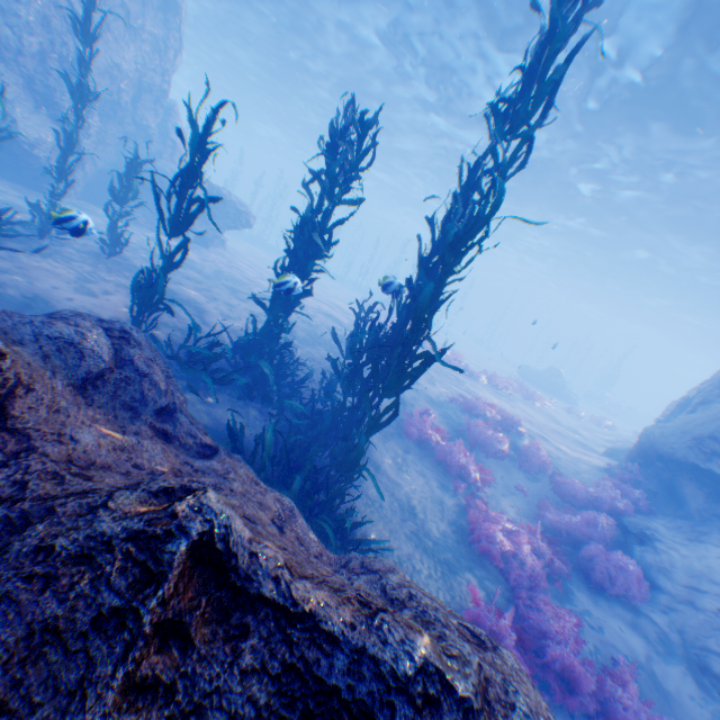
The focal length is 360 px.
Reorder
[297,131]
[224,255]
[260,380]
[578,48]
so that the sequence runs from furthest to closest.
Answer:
[297,131]
[224,255]
[260,380]
[578,48]

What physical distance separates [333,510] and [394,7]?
19640 millimetres

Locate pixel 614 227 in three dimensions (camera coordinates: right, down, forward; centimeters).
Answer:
(1809, -939, 2556)

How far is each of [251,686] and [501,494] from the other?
9.41 metres

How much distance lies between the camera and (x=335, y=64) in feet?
71.9

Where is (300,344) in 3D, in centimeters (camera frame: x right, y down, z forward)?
(-183, -47, 1112)

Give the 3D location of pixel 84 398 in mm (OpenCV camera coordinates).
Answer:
(-2315, 327, 3029)

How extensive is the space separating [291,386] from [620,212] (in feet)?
83.3

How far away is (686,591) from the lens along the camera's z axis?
7504 mm

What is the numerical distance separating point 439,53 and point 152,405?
20.3 metres

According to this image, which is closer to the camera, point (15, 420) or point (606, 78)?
point (15, 420)

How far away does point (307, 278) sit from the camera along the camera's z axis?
7.22 meters

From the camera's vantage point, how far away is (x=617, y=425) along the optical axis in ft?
91.9

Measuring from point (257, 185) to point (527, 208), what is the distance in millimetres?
25272

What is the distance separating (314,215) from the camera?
6.71m

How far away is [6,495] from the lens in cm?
185

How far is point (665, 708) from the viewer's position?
19.7 ft

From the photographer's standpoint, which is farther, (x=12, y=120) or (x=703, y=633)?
(x=12, y=120)

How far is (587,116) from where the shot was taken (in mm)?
15984

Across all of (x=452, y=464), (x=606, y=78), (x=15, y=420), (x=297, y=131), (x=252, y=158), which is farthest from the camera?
(x=252, y=158)

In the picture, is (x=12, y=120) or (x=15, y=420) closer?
(x=15, y=420)

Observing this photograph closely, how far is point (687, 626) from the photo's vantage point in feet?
23.1

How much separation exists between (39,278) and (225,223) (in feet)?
44.1
